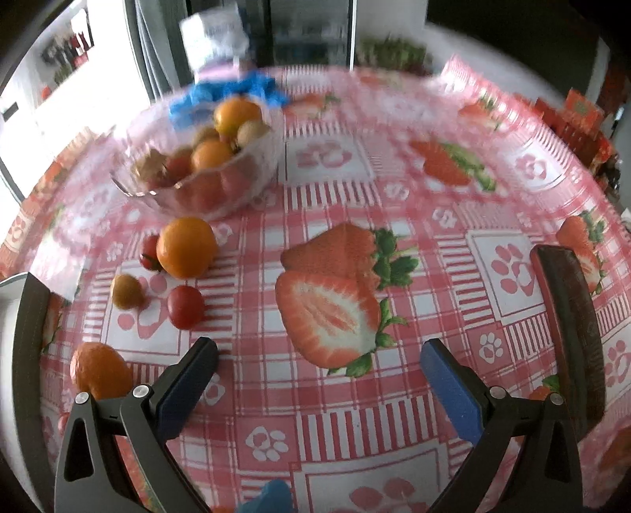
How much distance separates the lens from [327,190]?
17.9cm

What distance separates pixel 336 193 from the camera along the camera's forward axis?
17.6 cm

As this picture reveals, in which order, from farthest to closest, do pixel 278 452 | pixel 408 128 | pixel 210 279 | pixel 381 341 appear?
1. pixel 408 128
2. pixel 210 279
3. pixel 381 341
4. pixel 278 452

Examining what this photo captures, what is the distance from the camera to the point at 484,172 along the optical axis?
0.657ft

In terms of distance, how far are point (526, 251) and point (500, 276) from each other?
0.051 meters

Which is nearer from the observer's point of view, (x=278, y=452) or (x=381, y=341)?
(x=278, y=452)

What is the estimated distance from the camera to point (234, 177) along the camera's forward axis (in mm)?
155

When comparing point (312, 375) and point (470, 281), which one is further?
point (470, 281)

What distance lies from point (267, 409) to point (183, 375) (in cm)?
4.7

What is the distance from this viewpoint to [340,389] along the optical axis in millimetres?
110

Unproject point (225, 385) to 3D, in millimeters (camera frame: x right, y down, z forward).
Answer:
(-49, 61, 111)

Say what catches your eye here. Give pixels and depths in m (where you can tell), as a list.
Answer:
- small tomato [149,253]: 0.132 m
- brown longan [127,291]: 0.122 m
- clear glass bowl [221,197]
- red tomato [185,307]: 0.119 m
- blue cloth [225,93]: 0.300 m

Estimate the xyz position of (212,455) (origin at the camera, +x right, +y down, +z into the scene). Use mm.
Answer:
(-55, 97, 90)

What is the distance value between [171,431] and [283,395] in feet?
0.198

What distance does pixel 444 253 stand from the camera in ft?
0.490

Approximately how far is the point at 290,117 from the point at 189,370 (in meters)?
0.277

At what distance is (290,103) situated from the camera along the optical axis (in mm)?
272

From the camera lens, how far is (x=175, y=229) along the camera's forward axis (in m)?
0.123
